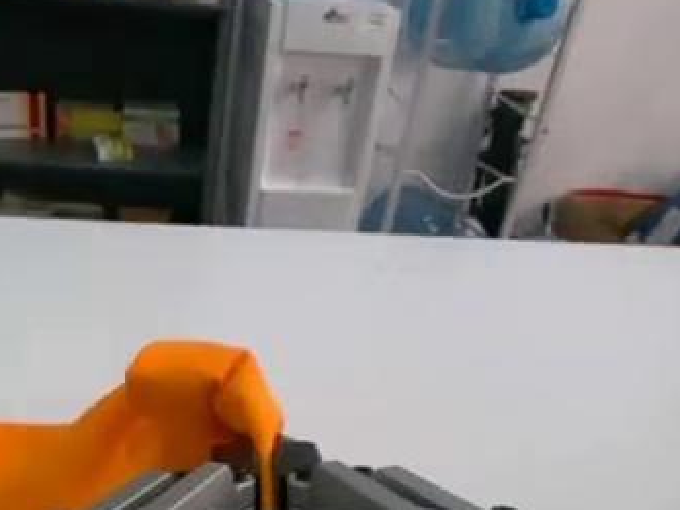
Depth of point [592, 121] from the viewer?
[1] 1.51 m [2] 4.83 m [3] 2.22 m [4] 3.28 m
[3] 2.22 m
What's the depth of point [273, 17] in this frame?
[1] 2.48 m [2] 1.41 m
[2] 1.41 m
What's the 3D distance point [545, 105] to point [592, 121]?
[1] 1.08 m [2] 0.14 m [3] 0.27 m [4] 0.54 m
[4] 0.54 m
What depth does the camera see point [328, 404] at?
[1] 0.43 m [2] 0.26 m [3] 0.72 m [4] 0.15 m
[1] 0.43 m
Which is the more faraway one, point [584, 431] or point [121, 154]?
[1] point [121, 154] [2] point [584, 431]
[1] point [121, 154]
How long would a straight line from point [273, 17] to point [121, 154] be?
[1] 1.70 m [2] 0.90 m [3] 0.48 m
[3] 0.48 m
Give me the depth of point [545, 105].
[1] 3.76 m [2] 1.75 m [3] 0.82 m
[2] 1.75 m
